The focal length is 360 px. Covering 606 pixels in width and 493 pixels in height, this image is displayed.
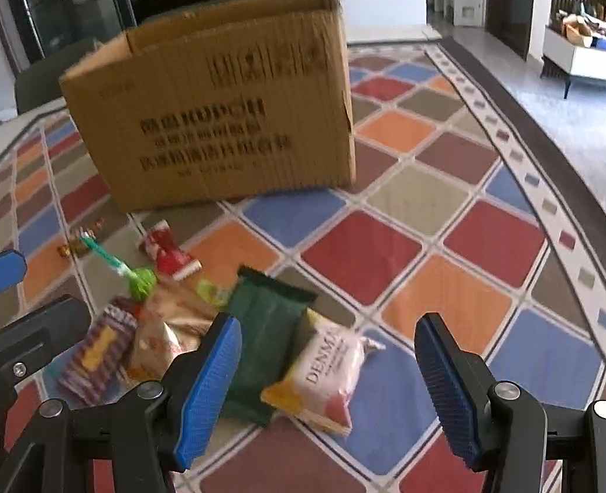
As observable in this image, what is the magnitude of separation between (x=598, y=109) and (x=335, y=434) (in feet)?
8.347

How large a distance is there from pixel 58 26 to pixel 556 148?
7.108 ft

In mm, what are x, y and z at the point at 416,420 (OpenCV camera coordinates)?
(59, 95, 173)

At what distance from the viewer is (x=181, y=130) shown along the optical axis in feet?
0.858

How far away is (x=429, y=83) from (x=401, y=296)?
33.7cm

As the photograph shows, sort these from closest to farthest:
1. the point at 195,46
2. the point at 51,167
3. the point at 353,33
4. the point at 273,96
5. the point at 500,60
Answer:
the point at 195,46 → the point at 273,96 → the point at 51,167 → the point at 353,33 → the point at 500,60

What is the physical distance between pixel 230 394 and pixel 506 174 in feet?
0.948

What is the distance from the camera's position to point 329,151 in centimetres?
27.7

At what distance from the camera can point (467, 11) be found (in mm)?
2670

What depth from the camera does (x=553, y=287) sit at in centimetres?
20.8

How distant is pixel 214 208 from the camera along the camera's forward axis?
32.0 cm

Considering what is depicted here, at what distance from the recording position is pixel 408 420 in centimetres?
17.4

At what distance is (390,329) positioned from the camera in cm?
21.6

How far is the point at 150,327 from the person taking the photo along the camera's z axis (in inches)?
7.67

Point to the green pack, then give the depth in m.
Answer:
(264, 335), 0.211 m

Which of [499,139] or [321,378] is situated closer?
[321,378]

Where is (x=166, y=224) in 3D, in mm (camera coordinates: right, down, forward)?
(-117, -18, 294)

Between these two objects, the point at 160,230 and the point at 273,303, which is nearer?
the point at 273,303
